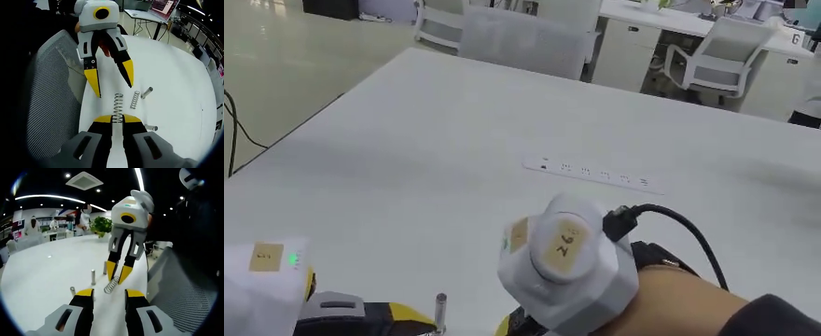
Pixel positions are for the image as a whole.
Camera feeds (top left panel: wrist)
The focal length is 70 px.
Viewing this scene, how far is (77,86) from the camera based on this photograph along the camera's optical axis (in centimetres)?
22.3

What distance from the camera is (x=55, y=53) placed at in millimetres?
141

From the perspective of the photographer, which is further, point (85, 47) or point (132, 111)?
point (132, 111)

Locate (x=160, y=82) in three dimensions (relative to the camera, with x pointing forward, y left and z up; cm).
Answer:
(23.8, -17.0, -0.1)

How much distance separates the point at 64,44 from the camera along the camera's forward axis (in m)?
0.16

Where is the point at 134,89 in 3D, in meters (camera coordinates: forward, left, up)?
(0.227, -0.061, -0.019)

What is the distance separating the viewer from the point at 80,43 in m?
0.11

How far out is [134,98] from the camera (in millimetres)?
212

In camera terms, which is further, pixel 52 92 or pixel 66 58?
pixel 66 58

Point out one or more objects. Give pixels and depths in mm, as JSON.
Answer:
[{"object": "spring", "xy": [118, 105], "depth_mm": 202}]

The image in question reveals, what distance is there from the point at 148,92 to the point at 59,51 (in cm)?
26.3

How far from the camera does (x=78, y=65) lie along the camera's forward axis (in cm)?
22.5

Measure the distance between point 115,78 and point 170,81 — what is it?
220 millimetres

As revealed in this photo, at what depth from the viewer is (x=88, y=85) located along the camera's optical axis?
0.23 meters

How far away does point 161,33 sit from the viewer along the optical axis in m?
2.24

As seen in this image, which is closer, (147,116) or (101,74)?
(147,116)

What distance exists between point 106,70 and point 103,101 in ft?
0.36

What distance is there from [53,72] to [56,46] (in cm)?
7.3
